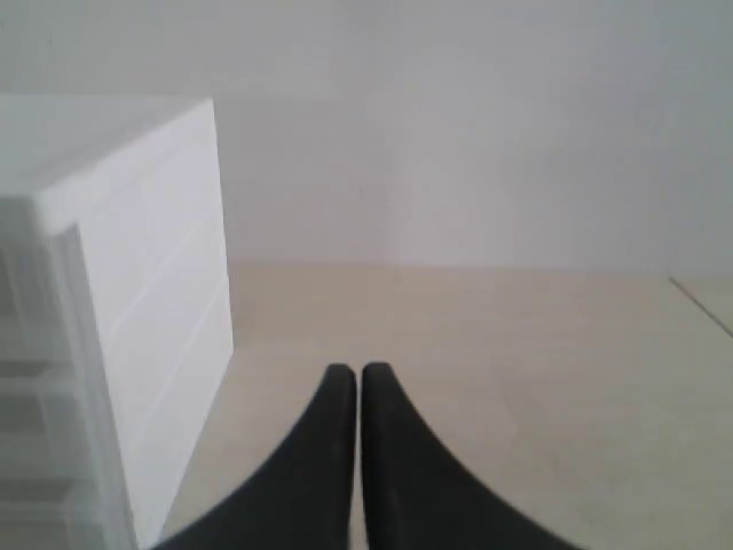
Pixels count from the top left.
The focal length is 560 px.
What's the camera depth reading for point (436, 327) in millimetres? 585
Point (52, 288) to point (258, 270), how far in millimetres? 473
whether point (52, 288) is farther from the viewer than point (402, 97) no
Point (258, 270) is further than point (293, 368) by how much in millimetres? 194
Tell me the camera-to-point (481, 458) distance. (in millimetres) 410
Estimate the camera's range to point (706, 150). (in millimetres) 634
